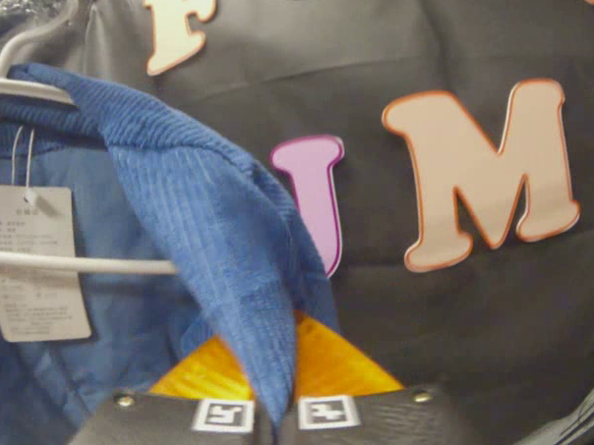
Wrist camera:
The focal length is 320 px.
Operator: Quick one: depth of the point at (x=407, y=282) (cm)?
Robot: 50.1 centimeters
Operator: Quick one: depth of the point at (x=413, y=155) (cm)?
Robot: 46.9 centimeters
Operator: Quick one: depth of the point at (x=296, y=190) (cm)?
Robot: 53.1 centimeters
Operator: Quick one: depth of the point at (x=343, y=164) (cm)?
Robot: 50.5 centimeters
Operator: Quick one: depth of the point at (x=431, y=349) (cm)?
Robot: 49.4 centimeters
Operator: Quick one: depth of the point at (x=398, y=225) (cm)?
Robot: 49.3 centimeters
